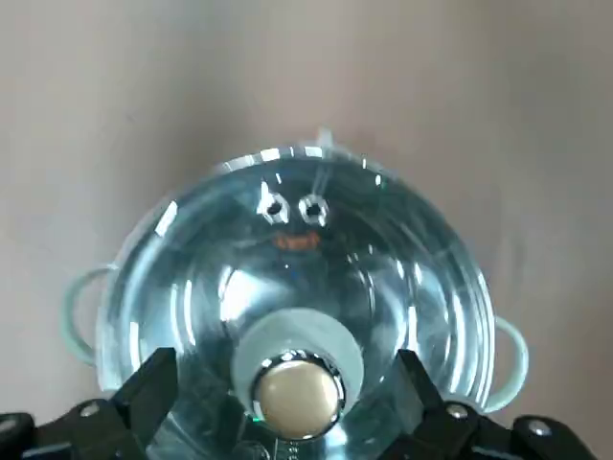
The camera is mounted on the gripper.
how much further forward from the jaw tips to the lid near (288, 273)
Give it in m. Digits only.
0.085

How long is a straight line from the fingertips to the round metal knob in m? Digits only.
0.017

quick one: wrist camera frame, up or down for the fingers to point at the lid
up

